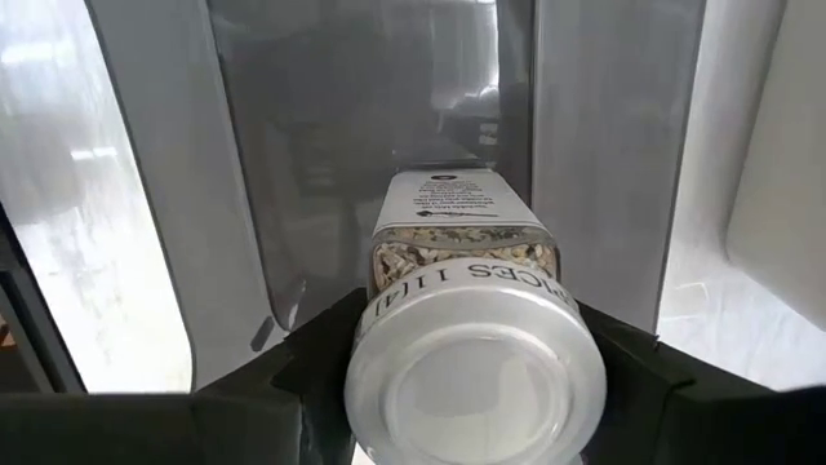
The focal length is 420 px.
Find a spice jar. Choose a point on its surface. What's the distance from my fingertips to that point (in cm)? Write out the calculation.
Where the fingertips would meet: at (462, 306), depth ~ 10.9 cm
Spice jar: at (471, 265), depth ~ 7.6 cm
Forward = object depth - fingertip depth = 7.6 - 10.9 = -3.3 cm
Right of the fingertips ~ -0.1 cm
Down from the fingertips ~ -1.3 cm
Total distance = sqrt(forward**2 + right**2 + down**2) = sqrt((-3.3)**2 + (-0.1)**2 + (-1.3)**2) = 3.5 cm
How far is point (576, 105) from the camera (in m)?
0.171
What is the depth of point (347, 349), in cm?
7.9
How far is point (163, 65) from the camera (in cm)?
15.6
